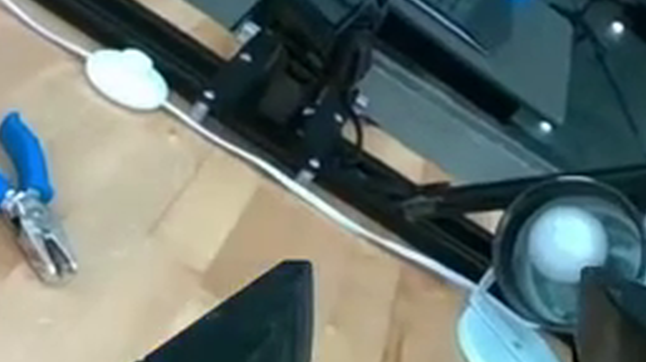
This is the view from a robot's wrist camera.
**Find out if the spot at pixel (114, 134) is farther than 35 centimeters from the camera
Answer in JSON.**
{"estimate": true}

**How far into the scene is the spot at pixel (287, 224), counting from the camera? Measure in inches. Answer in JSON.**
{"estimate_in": 26.4}

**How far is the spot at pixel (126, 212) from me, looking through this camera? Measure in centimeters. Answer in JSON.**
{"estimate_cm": 57.5}

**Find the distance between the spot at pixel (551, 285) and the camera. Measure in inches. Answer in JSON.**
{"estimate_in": 23.8}

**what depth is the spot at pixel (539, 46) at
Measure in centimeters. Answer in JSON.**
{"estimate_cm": 129.1}

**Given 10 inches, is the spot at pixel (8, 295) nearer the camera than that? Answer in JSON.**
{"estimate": false}

